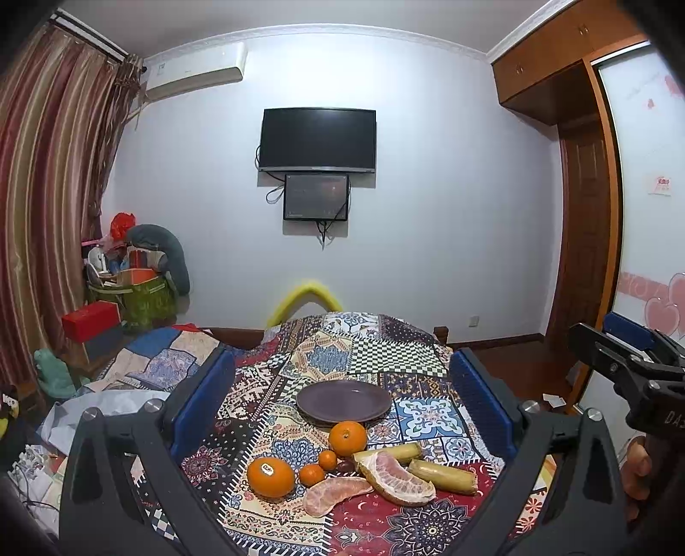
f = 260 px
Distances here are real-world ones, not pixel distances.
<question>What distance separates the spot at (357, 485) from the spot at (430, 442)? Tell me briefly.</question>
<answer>I'd say 0.5 ft.</answer>
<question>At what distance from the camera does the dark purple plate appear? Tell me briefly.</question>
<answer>1.7 ft from the camera.</answer>
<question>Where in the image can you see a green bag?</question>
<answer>(137, 294)</answer>
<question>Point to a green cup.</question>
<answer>I can't tell, because I don't see any green cup.</answer>
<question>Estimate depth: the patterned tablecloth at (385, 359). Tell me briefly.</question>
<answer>It's roughly 2.3 ft from the lens.</answer>
